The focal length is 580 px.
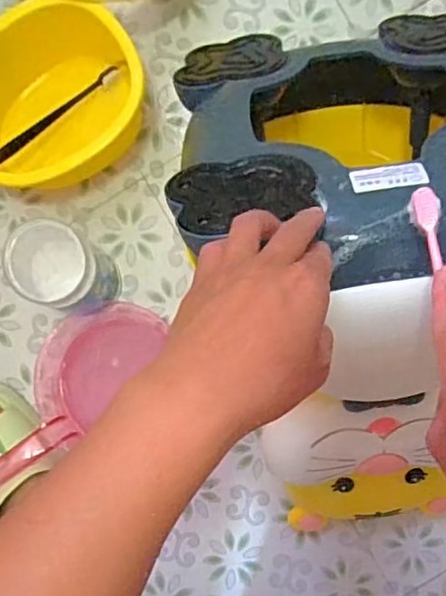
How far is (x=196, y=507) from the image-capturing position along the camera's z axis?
68.2cm

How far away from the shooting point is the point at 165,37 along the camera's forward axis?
0.780 m

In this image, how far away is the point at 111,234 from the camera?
0.737 meters

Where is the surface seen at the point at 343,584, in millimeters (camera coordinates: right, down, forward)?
(149, 355, 648)

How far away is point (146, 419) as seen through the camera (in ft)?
0.749

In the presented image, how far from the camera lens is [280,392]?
0.251m

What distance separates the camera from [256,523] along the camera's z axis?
67.1 centimetres

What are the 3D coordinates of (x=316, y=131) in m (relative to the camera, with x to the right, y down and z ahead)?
(0.111, -0.179, 0.701)

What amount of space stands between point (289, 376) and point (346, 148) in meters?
0.500

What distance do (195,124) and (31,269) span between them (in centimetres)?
22.7

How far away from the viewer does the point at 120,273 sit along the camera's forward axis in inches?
28.99

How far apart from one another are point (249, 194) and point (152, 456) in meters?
0.230

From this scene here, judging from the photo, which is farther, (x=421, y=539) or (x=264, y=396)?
(x=421, y=539)

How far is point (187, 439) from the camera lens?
0.225 metres

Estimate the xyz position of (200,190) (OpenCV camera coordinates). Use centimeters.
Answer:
(-1.3, -6.7, 41.9)

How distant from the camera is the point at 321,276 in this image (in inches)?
11.10

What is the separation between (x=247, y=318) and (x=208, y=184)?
0.603 ft

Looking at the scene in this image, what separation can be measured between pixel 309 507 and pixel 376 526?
0.089 meters

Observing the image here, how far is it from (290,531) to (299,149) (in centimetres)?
44.7
